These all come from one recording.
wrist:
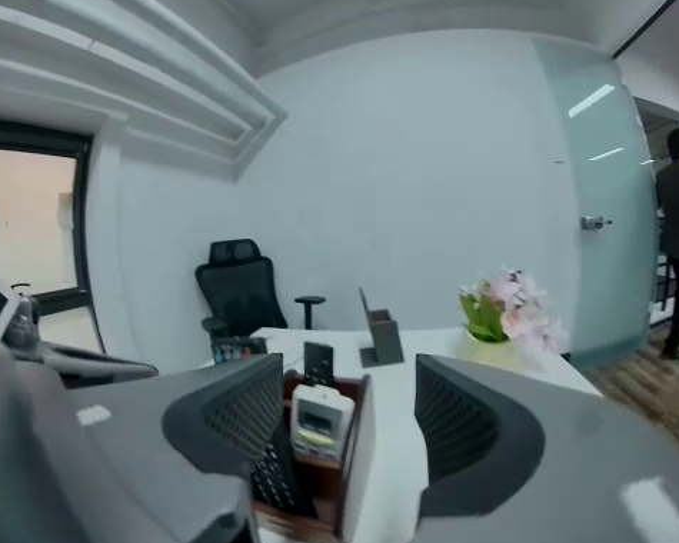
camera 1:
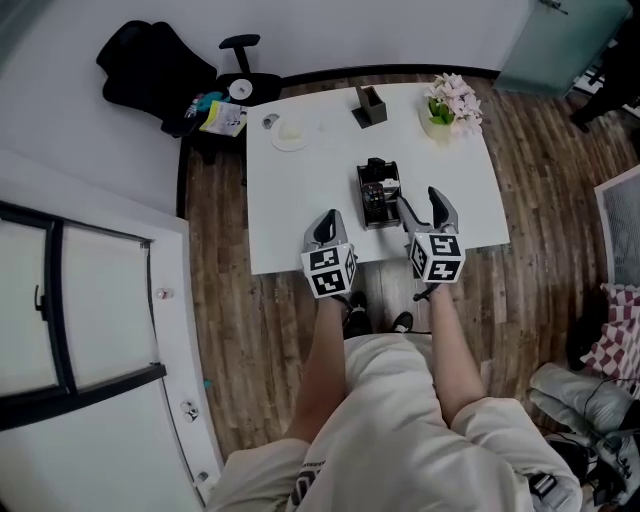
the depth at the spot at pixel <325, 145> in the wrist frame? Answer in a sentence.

Measured from the camera, the spot at pixel <325, 145> in the wrist frame is 1282 millimeters away.

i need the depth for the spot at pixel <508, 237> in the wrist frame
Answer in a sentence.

Measured from the camera, the spot at pixel <508, 237> in the wrist frame is 1031 millimeters away.

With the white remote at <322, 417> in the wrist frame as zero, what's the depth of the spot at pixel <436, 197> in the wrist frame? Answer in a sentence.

Subtracting the depth of the white remote at <322, 417> in the wrist frame from that of the spot at pixel <436, 197> in the wrist frame gives 963 millimeters.

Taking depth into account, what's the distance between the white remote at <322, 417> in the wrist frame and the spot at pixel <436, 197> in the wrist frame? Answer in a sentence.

The distance from the white remote at <322, 417> in the wrist frame to the spot at pixel <436, 197> in the wrist frame is 1249 millimeters.

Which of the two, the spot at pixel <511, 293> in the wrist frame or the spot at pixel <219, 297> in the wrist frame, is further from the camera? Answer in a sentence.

Between the spot at pixel <511, 293> in the wrist frame and the spot at pixel <219, 297> in the wrist frame, the one lying at greater depth is the spot at pixel <219, 297> in the wrist frame.

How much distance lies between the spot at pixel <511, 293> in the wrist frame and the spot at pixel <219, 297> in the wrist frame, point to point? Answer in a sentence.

Going straight from the spot at pixel <511, 293> in the wrist frame to the spot at pixel <219, 297> in the wrist frame covers 1391 millimeters.

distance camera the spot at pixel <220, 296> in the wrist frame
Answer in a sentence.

From where the picture was taken, the spot at pixel <220, 296> in the wrist frame is about 1247 millimeters away.

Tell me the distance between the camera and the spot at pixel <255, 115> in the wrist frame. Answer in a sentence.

The spot at pixel <255, 115> in the wrist frame sits 1290 millimeters from the camera.

